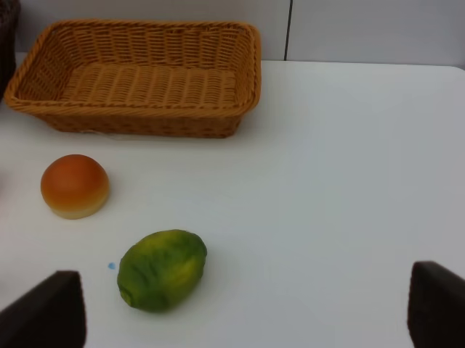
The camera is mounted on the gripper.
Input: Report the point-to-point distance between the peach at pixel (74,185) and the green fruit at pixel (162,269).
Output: ~151 millimeters.
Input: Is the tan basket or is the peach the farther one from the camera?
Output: The tan basket.
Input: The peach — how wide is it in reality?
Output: ~67 millimeters.
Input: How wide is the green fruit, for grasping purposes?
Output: ~71 millimeters.
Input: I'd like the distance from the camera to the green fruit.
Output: ~362 millimeters.
